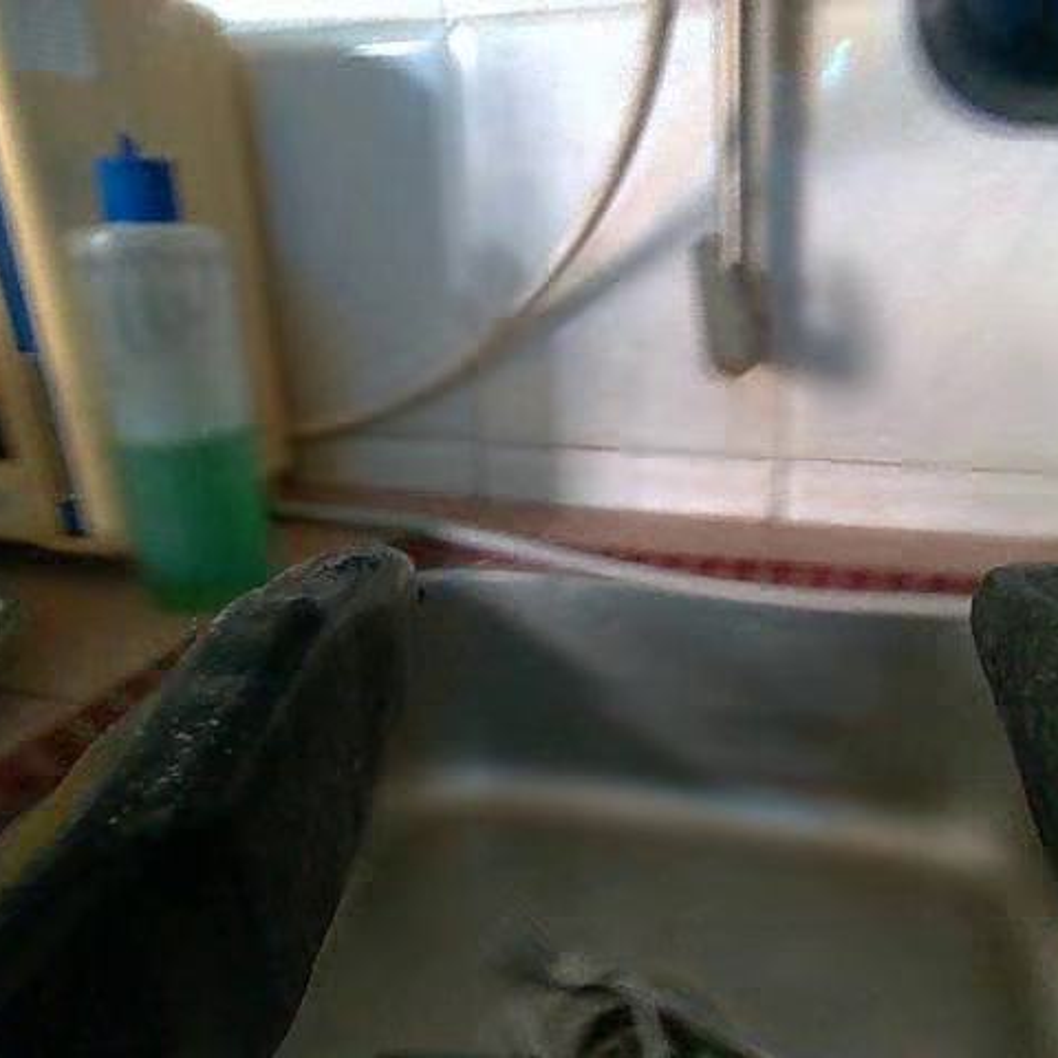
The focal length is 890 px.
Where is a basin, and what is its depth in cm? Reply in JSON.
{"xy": [754, 805], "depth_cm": 47.9}
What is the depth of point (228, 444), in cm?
39.9
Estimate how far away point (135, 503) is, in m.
0.398
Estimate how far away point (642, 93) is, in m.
0.390
